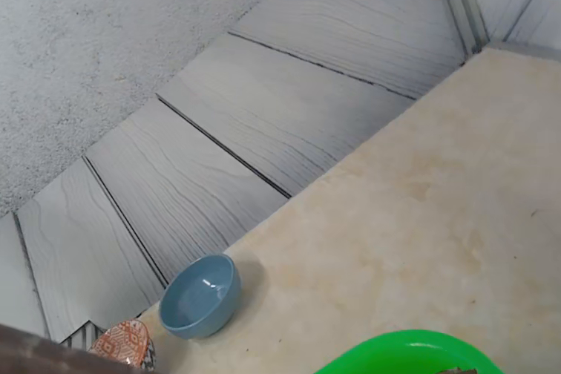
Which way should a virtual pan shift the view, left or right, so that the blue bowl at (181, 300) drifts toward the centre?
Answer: Left.
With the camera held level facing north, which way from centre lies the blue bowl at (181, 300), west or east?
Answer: West.
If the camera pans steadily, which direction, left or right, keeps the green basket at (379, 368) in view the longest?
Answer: Right.
